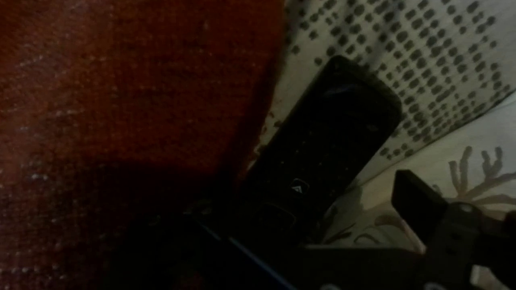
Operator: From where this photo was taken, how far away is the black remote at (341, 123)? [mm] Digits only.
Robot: 164
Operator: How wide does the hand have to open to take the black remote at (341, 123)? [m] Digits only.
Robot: 0.05
